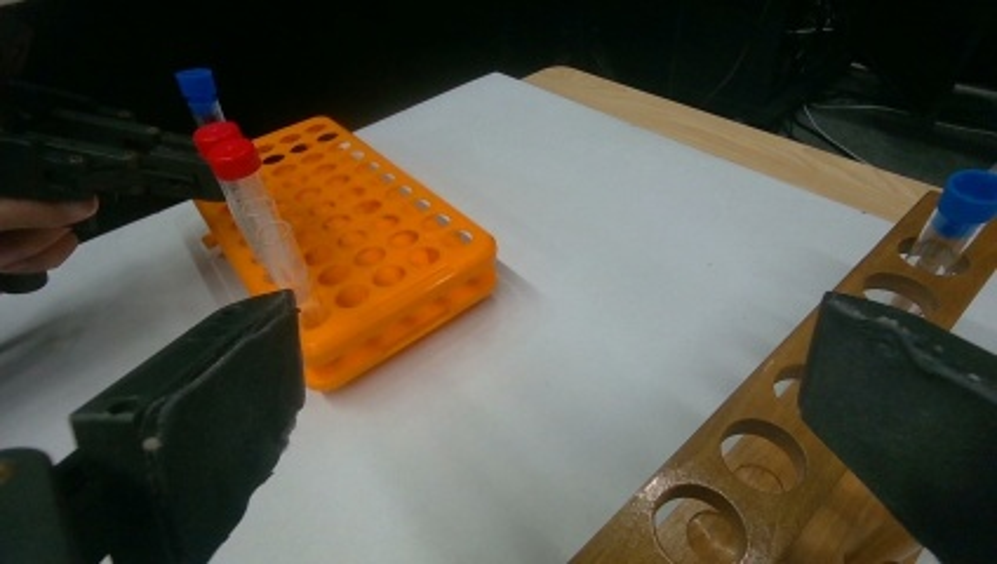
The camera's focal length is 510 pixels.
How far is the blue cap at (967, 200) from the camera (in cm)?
17.3
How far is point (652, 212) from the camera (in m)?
0.369
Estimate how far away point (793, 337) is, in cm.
17.3
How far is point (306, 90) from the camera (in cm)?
91.7
